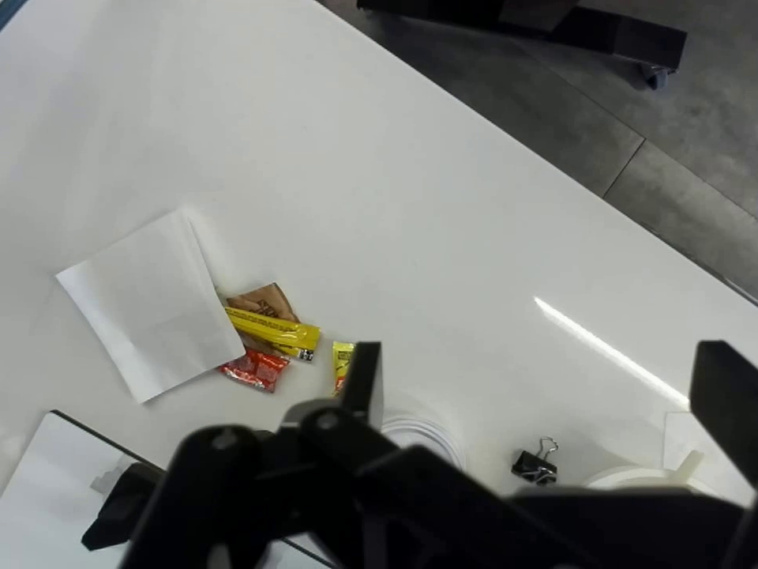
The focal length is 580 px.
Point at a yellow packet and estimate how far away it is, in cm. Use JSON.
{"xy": [295, 334], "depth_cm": 45.2}
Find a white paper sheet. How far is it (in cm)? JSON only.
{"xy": [137, 287], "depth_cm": 45.9}
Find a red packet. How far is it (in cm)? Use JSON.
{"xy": [257, 368], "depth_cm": 46.0}
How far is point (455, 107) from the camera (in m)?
0.425
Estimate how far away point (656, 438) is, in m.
0.481
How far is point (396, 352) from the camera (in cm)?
46.8
